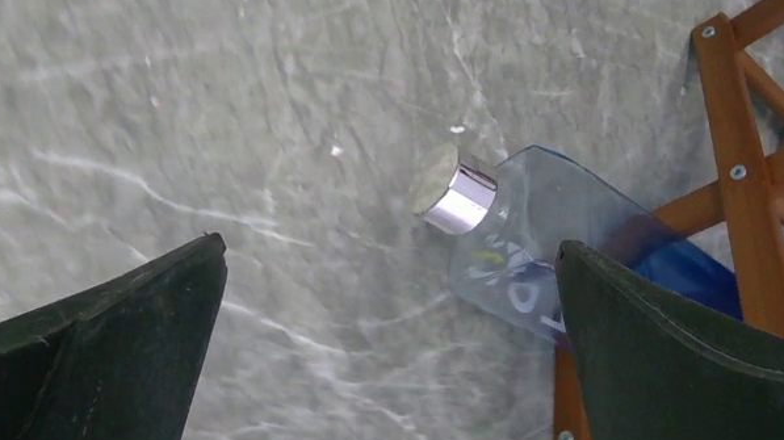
Am I right that the silver cap at (453, 188) is wider than 2 cm? Answer yes or no.

Yes.

What is the distance between the camera and the silver cap at (453, 188)?

22.4 cm.

What's the length of the vector from the bottle at (519, 205) to the silver cap at (453, 188)?

3.5 cm.

